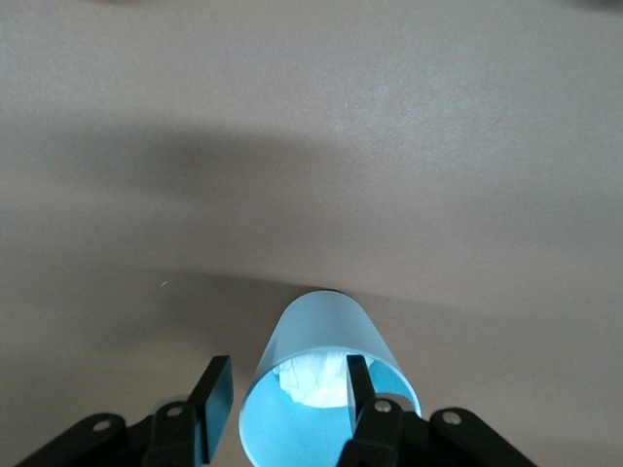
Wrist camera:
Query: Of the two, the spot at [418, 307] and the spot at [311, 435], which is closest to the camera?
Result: That would be the spot at [311, 435].
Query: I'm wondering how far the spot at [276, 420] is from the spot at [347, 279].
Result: Around 0.085 m, point to point.
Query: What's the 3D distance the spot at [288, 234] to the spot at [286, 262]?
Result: Approximately 0.016 m.
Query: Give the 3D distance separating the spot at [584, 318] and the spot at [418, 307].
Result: ~0.103 m
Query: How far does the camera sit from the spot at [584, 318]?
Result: Depth: 0.228 m.
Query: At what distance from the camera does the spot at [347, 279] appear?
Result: Roughly 0.221 m from the viewpoint.
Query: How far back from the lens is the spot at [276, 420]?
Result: Roughly 0.195 m.
